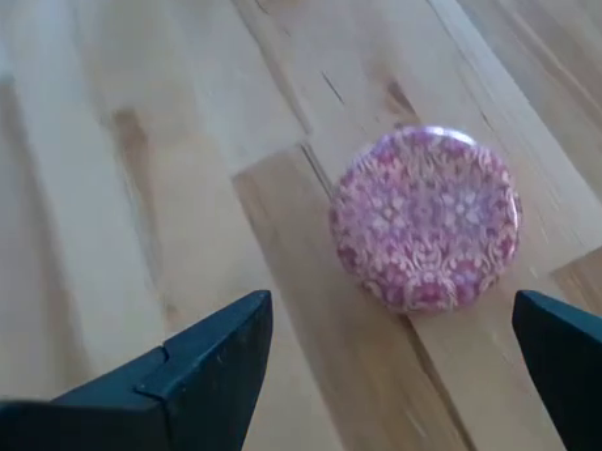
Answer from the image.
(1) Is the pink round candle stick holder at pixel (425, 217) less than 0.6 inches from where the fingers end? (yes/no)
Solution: no
